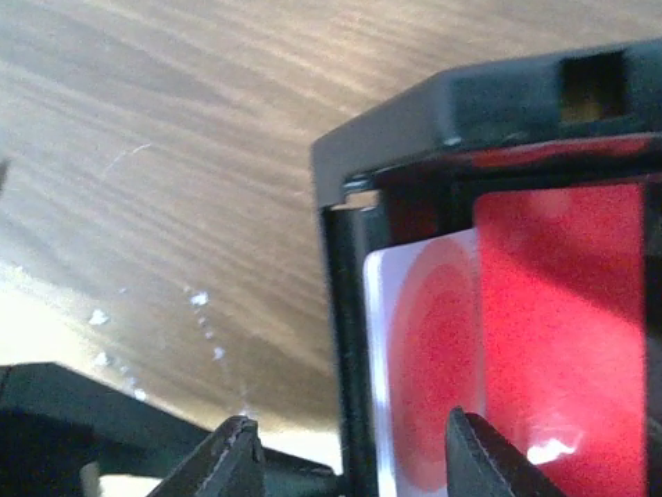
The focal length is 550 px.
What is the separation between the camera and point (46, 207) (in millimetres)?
198

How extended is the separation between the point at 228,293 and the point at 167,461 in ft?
0.196

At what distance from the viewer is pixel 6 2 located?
0.638ft

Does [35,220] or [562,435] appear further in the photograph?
[35,220]

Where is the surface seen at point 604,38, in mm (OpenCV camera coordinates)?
(63, -48, 123)

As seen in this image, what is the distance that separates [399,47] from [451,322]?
0.073 metres

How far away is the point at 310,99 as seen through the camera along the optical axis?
0.153 metres

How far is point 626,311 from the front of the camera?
0.113 m

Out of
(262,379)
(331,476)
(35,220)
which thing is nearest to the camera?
(331,476)

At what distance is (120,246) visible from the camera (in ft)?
0.613

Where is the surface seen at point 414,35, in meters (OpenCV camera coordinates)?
(0.022, -0.055, 0.140)

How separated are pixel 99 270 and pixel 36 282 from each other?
32 mm

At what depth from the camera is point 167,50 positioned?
17.0 cm

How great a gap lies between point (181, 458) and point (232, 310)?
0.186 ft

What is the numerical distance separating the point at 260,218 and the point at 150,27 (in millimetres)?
70

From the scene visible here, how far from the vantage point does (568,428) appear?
0.121m

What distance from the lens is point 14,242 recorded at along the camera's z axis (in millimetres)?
207

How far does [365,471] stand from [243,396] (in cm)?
6.8

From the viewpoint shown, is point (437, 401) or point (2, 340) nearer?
point (437, 401)

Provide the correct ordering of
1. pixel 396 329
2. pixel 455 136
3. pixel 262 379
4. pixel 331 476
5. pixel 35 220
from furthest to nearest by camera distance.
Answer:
pixel 35 220 → pixel 262 379 → pixel 331 476 → pixel 396 329 → pixel 455 136

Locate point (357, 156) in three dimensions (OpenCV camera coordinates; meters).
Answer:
(0.005, -0.016, 0.094)

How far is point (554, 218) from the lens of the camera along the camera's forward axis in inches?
4.62
